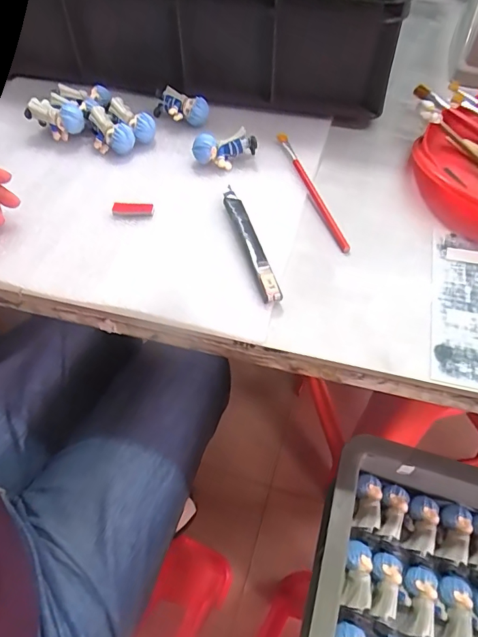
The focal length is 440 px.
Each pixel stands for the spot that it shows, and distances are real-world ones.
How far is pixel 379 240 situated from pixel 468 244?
7.3cm

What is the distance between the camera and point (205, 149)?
41.9 centimetres

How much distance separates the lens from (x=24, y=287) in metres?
0.346

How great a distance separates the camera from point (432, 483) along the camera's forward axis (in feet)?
1.355

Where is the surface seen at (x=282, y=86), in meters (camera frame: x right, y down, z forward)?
(0.048, -0.258, 0.484)

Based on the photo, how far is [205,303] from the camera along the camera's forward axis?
33.3 cm

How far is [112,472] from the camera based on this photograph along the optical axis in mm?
412

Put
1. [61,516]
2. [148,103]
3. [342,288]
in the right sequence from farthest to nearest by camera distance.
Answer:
[148,103] → [61,516] → [342,288]

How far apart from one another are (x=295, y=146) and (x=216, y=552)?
81.0cm

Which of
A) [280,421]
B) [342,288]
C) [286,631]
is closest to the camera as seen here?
[342,288]

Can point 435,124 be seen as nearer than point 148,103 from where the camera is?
Yes

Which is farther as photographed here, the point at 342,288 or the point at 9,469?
the point at 9,469

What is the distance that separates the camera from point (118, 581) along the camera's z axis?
14.79 inches

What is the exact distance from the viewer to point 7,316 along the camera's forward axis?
3.736ft

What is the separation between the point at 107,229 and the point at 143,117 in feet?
0.483

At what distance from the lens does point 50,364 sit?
504 millimetres

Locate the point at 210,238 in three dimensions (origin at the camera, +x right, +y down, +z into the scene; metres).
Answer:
(-0.026, -0.071, 0.387)

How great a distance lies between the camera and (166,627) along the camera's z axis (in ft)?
1.989

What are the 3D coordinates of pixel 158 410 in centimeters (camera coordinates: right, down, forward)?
(-8.3, 9.6, 45.1)

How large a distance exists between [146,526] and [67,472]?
9.4 cm

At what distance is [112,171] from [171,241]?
12.3cm

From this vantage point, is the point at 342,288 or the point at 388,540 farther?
the point at 388,540

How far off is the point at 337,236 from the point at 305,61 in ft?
0.734
